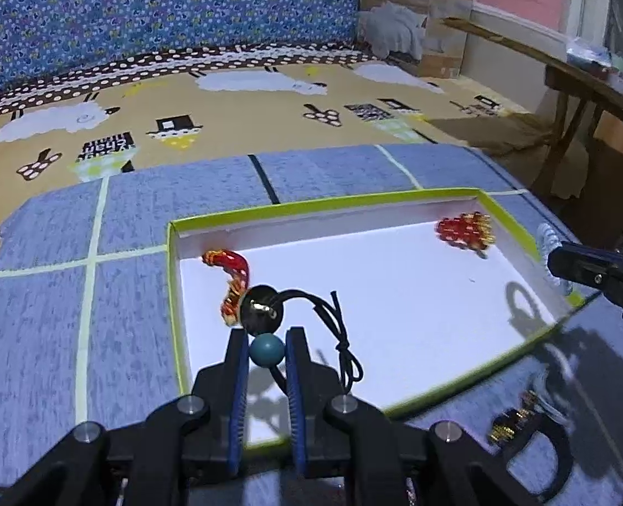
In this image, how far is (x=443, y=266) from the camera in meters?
0.256

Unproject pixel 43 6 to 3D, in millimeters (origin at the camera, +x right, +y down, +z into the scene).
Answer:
(-868, -853, 646)

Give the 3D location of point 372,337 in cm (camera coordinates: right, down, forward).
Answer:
(3.8, 5.1, 20.1)

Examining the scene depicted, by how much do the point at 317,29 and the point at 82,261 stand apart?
4.640 ft

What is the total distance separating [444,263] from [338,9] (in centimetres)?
141.2

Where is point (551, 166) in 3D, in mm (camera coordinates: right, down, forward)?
(651, -221, 722)

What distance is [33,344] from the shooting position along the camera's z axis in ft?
0.511

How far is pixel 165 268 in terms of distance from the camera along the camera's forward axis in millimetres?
223

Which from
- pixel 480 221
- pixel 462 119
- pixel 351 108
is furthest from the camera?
pixel 462 119

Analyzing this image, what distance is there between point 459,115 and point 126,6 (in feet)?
3.736

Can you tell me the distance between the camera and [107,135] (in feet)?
1.719

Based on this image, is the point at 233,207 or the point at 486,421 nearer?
the point at 486,421

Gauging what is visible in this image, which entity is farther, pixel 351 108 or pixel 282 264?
pixel 351 108

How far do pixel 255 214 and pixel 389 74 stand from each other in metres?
1.080

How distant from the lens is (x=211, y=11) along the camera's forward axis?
0.994 metres

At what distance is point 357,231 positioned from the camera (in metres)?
0.272

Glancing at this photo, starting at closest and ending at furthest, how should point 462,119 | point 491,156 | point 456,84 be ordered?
point 491,156 < point 462,119 < point 456,84

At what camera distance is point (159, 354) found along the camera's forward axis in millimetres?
174

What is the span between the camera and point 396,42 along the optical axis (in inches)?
44.63

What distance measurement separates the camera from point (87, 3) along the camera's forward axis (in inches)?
28.92

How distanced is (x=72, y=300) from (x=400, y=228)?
261 mm

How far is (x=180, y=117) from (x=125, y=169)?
238 millimetres

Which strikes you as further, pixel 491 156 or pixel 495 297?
pixel 491 156
